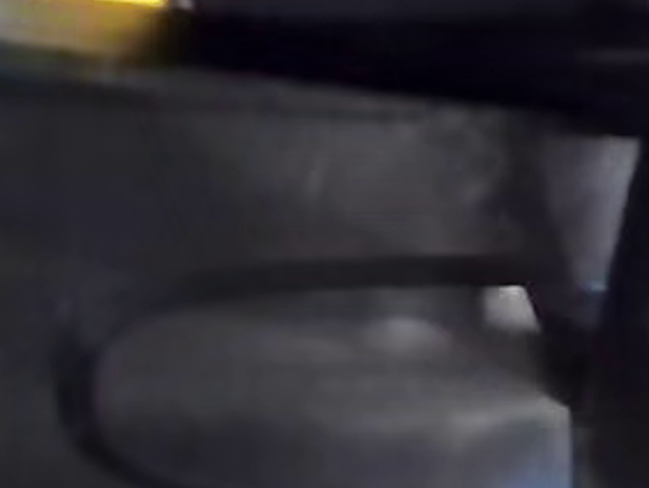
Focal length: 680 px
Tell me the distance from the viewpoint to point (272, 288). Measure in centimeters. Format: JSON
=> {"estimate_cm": 8.4}
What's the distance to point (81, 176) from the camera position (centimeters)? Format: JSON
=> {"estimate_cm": 8.1}
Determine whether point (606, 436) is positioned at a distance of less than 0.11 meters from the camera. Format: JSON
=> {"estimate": true}
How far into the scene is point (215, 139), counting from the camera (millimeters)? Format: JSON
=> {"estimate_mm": 76}
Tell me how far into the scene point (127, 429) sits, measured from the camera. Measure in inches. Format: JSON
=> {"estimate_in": 3.8}
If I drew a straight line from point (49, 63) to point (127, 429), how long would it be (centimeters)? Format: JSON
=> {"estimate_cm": 4.7}
